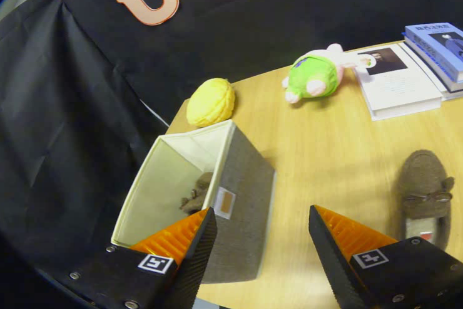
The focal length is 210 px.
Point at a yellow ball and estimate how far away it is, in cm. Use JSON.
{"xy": [211, 102], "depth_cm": 54.2}
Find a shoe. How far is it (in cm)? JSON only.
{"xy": [425, 185], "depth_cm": 18.5}
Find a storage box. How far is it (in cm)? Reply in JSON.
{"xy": [206, 149], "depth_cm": 35.2}
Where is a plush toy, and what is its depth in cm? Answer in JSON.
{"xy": [314, 77], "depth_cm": 39.8}
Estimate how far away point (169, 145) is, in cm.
37.8
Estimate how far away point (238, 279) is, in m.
0.20
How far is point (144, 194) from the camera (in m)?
0.30
